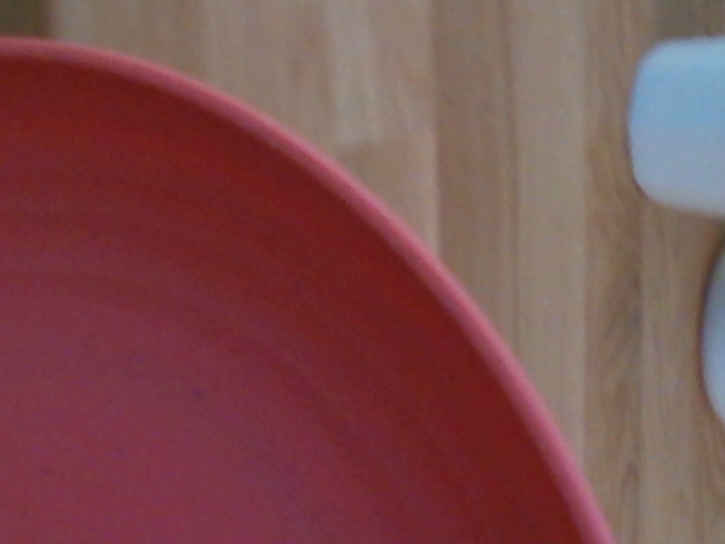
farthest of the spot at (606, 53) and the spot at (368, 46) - The spot at (606, 53)
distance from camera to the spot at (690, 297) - 593 mm
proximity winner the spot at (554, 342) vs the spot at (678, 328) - The spot at (554, 342)
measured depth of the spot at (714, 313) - 617 mm
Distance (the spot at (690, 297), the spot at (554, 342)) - 129 mm
